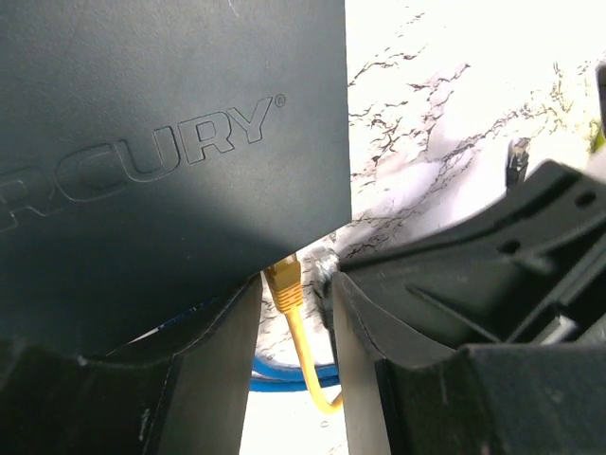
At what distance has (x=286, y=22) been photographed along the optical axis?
3.82 inches

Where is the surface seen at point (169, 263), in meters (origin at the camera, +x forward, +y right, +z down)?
(0.104, -0.038, 0.009)

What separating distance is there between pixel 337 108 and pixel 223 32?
44mm

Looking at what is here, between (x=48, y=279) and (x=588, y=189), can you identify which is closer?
(x=48, y=279)

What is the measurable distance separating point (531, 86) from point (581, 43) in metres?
0.069

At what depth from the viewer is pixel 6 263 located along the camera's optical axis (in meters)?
0.079

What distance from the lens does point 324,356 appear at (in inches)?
8.74

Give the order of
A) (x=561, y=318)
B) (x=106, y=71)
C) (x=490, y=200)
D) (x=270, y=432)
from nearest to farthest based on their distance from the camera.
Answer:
(x=106, y=71) < (x=561, y=318) < (x=270, y=432) < (x=490, y=200)

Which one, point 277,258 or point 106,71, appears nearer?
point 106,71

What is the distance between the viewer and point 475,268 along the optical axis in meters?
0.166

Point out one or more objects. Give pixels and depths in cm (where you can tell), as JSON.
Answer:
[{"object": "blue cable", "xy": [270, 372]}, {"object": "switch", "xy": [170, 142], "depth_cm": 9.1}, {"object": "yellow cable", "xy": [298, 341]}, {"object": "marble tabletop", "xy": [427, 114], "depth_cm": 19.1}, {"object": "yellow plug", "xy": [282, 277], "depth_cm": 14.7}]

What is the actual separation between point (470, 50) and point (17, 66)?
0.647ft

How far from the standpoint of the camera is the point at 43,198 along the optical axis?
7.9 cm

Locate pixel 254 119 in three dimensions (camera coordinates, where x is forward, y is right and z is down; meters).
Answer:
(0.103, -0.014, -0.031)

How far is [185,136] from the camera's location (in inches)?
3.64

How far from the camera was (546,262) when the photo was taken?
6.10 inches

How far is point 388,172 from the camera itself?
0.624 ft

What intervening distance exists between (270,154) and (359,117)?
67mm
